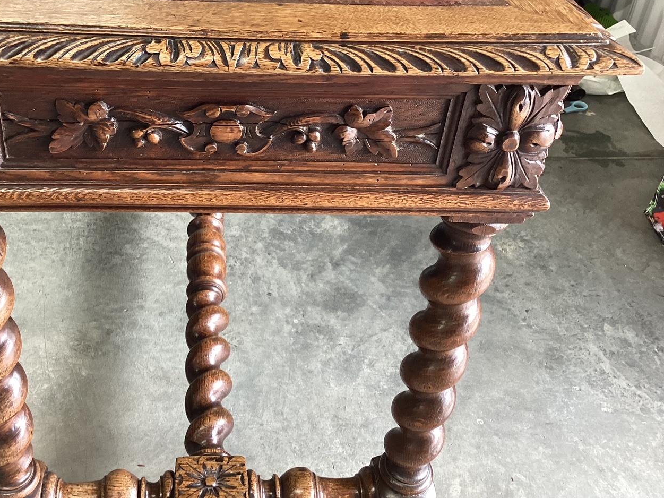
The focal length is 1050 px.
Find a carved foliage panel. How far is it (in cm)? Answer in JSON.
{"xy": [225, 130], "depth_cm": 89.9}
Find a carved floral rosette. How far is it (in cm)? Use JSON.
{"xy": [511, 136], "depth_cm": 90.0}
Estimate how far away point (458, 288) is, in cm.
104.0
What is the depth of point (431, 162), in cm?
93.3
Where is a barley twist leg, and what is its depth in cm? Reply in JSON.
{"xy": [207, 337], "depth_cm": 128.8}
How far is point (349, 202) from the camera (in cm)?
94.8
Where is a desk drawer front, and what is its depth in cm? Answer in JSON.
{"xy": [214, 130], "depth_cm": 89.9}
